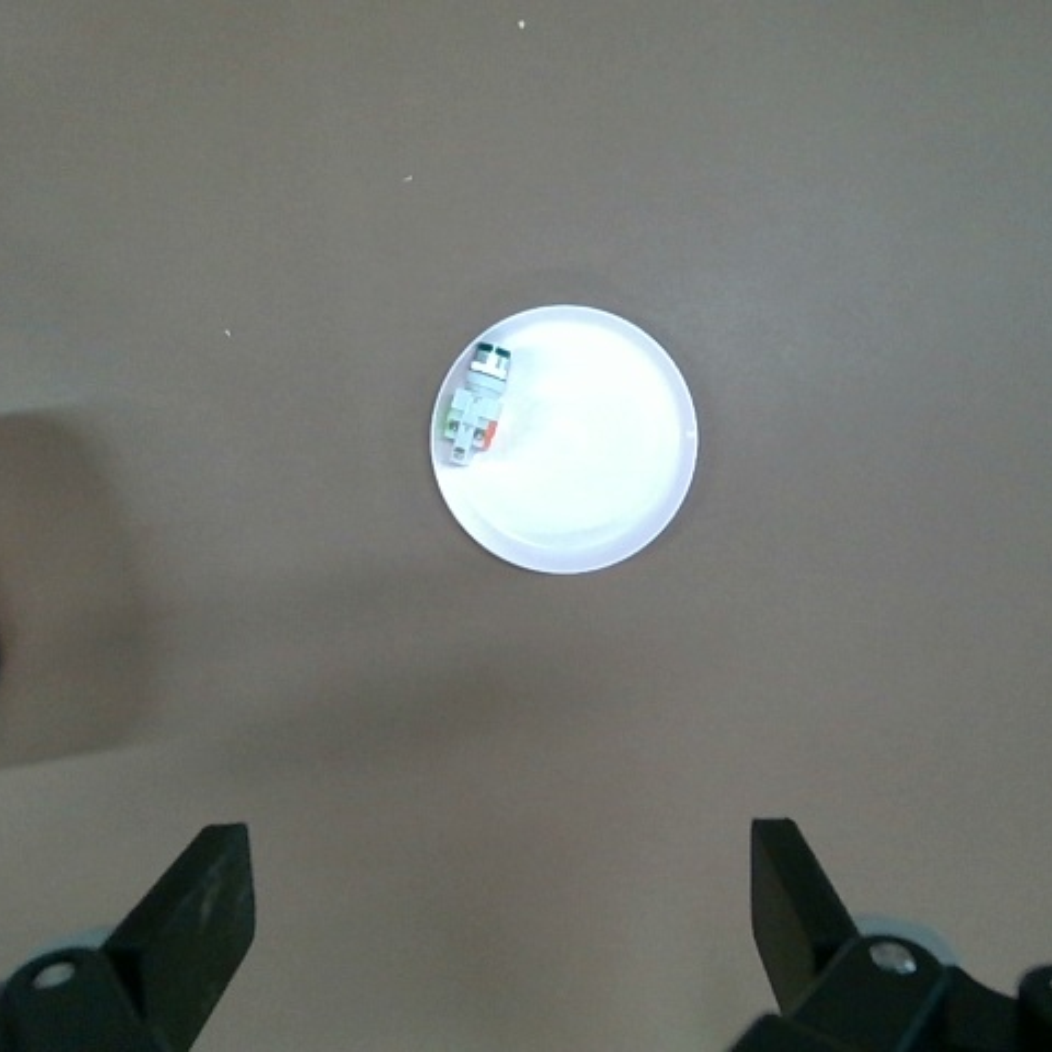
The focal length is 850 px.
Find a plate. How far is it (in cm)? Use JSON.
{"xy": [584, 472], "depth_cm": 60.4}
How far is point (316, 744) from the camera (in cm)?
63.2
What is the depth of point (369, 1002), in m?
0.653
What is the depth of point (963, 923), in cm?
63.8
